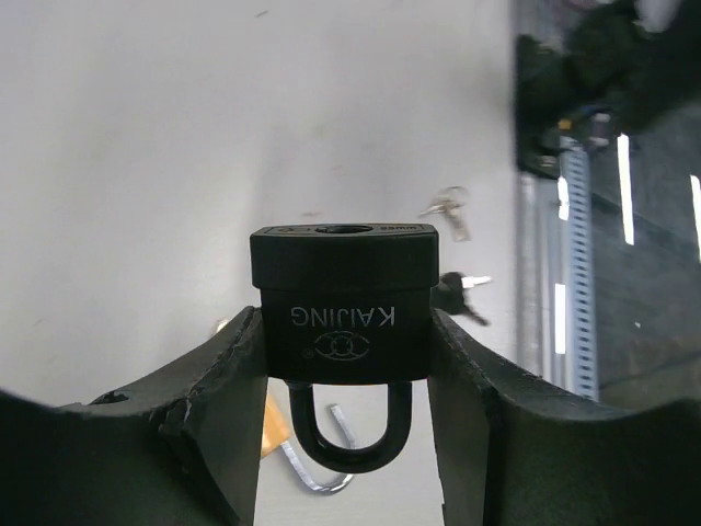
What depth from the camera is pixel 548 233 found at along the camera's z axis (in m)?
0.508

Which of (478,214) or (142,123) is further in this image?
(478,214)

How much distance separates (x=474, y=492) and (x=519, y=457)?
29 millimetres

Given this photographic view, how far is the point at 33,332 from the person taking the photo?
0.286 meters

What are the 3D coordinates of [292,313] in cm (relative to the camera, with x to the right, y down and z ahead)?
(-1.7, 1.4, 12.8)

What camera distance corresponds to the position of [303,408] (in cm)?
14.4

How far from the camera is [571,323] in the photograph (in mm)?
491

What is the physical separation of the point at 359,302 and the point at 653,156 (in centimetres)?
70.5

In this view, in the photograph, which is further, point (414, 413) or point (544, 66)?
point (544, 66)

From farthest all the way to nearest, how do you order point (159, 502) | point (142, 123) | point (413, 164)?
point (413, 164), point (142, 123), point (159, 502)

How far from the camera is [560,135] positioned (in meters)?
0.540

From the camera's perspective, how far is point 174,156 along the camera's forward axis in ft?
1.150

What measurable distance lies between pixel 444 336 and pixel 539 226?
443mm

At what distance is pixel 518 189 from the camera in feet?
1.650

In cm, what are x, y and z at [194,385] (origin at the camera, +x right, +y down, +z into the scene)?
(-3.0, 2.2, 8.1)

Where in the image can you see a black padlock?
(342, 318)

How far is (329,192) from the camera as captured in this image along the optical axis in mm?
400

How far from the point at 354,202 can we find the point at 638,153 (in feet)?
1.574
